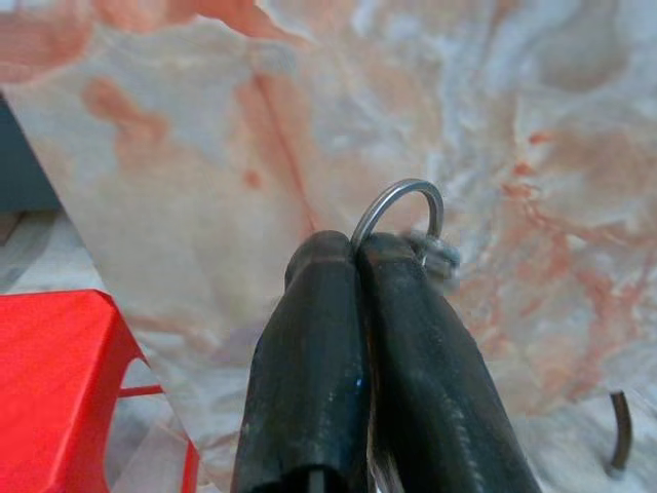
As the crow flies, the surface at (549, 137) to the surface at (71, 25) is two hundred eighty-two millimetres.
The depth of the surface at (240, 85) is two hundred eight millimetres.
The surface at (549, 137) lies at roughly two hundred eighty millimetres from the camera.
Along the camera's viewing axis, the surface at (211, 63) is one hundred ninety-eight millimetres out.
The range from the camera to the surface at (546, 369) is five hundred one millimetres.
